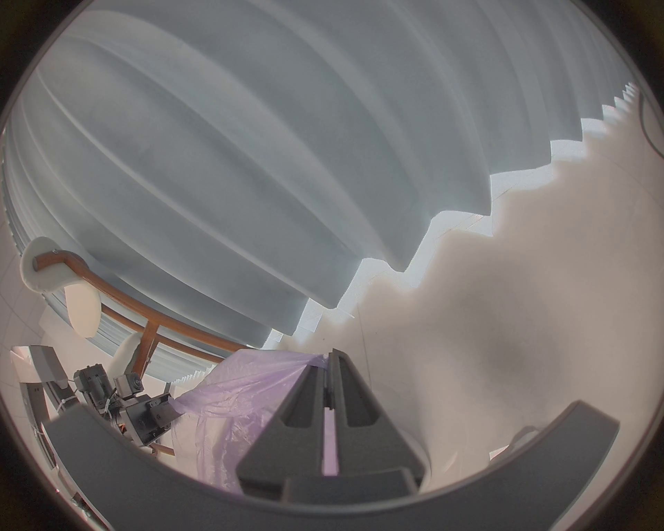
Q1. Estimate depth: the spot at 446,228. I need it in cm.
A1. 36.9

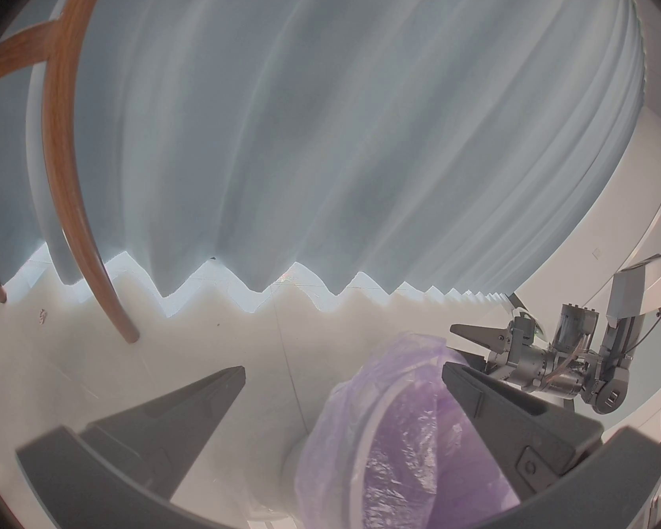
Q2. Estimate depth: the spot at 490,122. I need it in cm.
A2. 33.8

